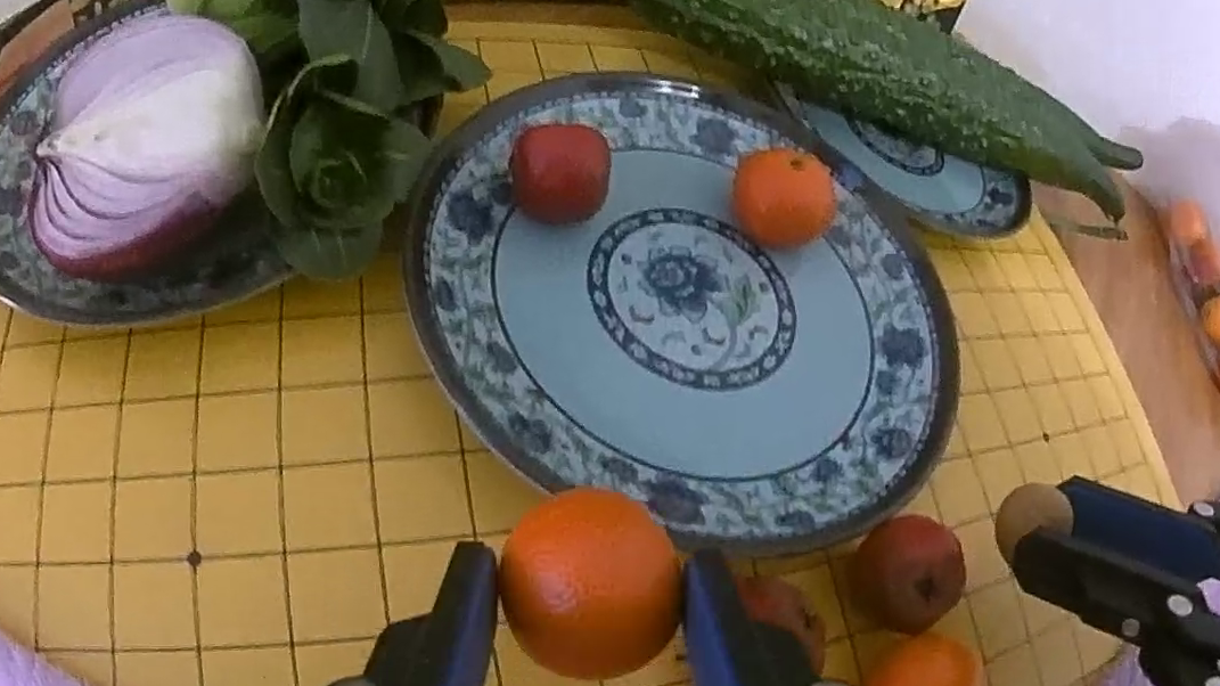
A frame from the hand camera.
A list sorted from nearest to farthest from the camera puts the large orange at (589, 582) before the red fruit at (557, 161). Is that order wrong or correct? Correct.
Which fits the blank to make this true, farther from or closer to: 'the large orange at (589, 582) is ___ the camera than the red fruit at (557, 161)'? Closer to.
